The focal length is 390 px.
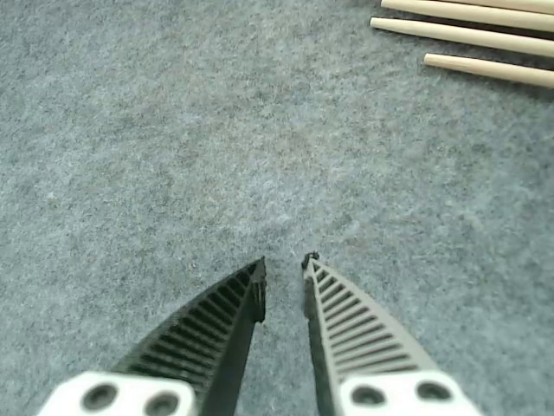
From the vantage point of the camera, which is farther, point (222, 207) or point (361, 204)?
point (222, 207)

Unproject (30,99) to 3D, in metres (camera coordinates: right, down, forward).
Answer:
(-0.157, -0.069, 0.251)

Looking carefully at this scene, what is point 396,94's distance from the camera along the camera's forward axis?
170 mm

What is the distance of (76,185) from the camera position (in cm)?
21.5

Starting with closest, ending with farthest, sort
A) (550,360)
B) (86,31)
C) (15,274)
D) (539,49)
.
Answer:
(550,360), (539,49), (15,274), (86,31)

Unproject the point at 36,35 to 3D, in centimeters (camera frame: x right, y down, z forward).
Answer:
(-16.6, -11.8, 27.0)

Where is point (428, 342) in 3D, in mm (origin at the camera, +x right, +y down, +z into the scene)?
(54, 47, 138)

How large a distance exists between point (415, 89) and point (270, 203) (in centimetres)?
7.9

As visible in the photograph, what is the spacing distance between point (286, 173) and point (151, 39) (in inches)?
5.01

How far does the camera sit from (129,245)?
192 millimetres

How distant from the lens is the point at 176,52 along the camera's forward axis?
0.22m

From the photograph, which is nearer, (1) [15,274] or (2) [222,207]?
(2) [222,207]

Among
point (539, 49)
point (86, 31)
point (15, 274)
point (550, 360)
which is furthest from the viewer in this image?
point (86, 31)

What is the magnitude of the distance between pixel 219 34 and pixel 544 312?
19.6 cm

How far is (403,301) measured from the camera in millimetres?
145

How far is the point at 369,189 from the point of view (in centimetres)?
16.2

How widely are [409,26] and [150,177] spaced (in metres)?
0.14

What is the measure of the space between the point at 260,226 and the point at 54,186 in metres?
0.13

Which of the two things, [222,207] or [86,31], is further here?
[86,31]

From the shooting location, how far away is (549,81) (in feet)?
0.48

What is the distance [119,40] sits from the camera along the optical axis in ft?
0.79

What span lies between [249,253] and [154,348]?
8.6 centimetres

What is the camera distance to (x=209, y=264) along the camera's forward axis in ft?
0.57
